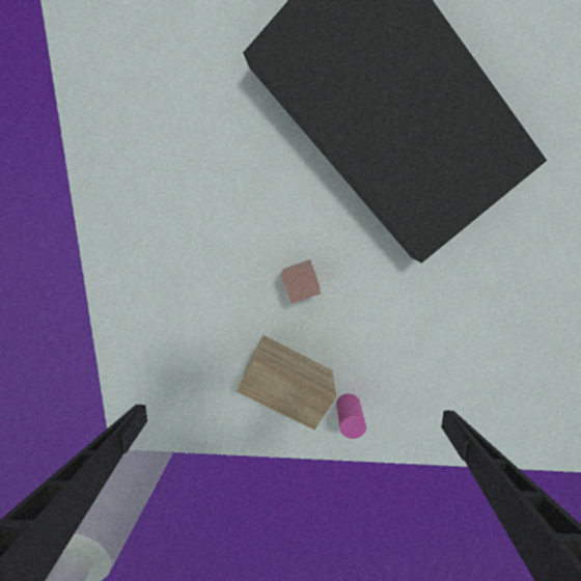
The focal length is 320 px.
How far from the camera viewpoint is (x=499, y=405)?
0.364 m

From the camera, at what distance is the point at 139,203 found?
32.5 cm

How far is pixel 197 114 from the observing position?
0.987 feet

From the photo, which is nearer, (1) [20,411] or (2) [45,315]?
(2) [45,315]

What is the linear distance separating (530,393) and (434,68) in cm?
34.2

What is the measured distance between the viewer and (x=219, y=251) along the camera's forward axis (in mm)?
333

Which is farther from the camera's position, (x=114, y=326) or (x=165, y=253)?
(x=114, y=326)

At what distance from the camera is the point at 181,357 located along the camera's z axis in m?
0.367

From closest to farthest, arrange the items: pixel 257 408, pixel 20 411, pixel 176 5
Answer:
pixel 176 5
pixel 257 408
pixel 20 411

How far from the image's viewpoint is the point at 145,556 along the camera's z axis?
4.457ft

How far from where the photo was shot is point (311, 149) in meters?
0.304

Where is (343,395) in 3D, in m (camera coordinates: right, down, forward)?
(0.060, 0.119, 0.366)

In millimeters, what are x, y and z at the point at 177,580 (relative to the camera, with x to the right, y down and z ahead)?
(-481, 1240, 1386)

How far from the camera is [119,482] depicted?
1.650 ft

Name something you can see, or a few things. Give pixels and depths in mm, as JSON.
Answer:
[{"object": "box", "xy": [396, 112], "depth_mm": 264}, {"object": "cube", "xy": [301, 281], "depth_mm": 307}, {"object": "cylinder", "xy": [351, 416], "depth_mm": 329}, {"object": "block", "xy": [288, 383], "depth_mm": 311}]

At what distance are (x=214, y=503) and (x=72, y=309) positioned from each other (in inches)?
35.48

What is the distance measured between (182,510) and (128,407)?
118.2 centimetres

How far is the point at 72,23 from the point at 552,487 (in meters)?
1.728
